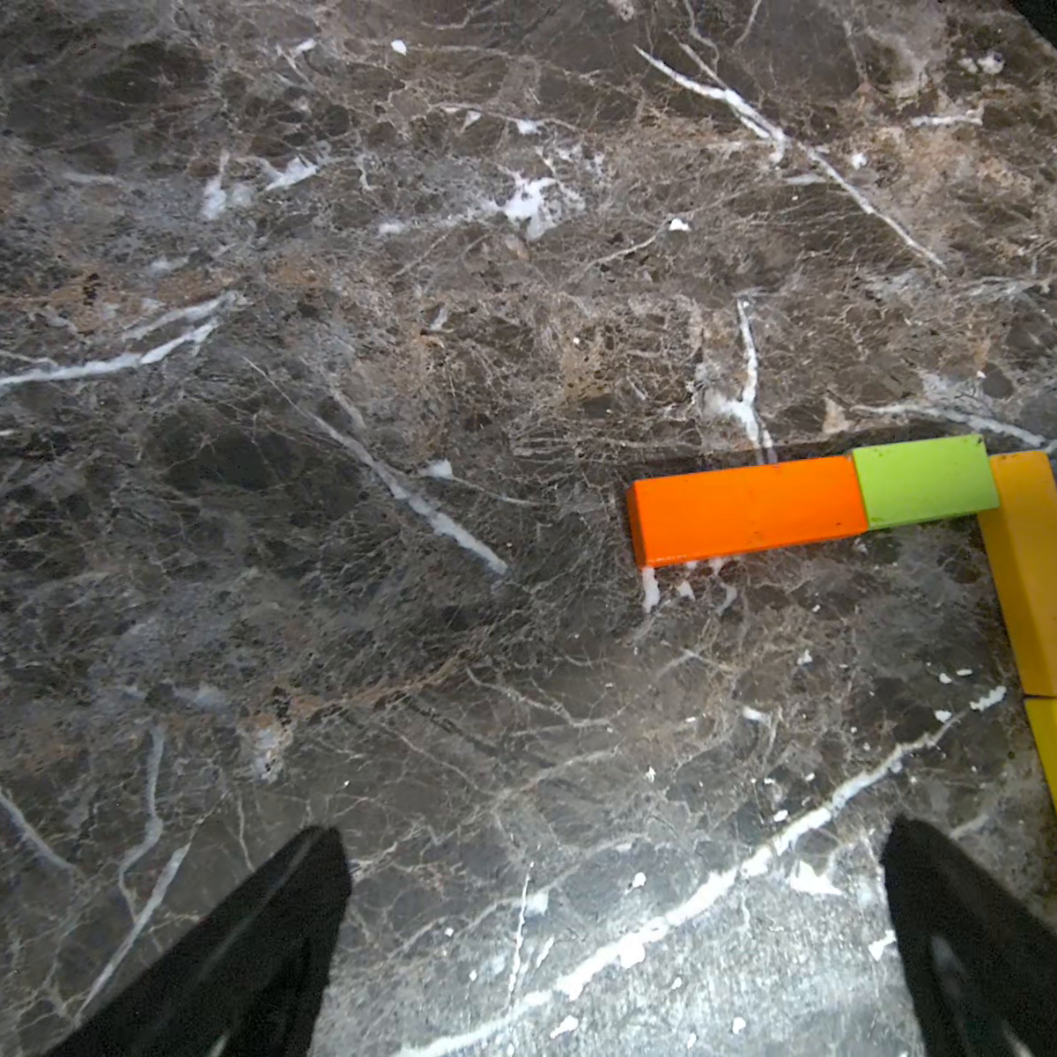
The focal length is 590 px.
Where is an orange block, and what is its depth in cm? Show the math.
Pixel: (758, 508)
Opposite edges: (741, 468), (753, 551)
Size in the image = √((753 − 741)² + (551 − 468)²) = 84 px
Physical size ≈ 2.9 cm
Depth = focal length × physical size / size in the image = 590 × 2.9 / 84 = 20.4 cm
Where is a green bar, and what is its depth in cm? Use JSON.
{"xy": [923, 478], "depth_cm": 23.3}
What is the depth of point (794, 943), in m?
0.20
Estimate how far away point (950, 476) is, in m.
0.24
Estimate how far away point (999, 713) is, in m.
0.23
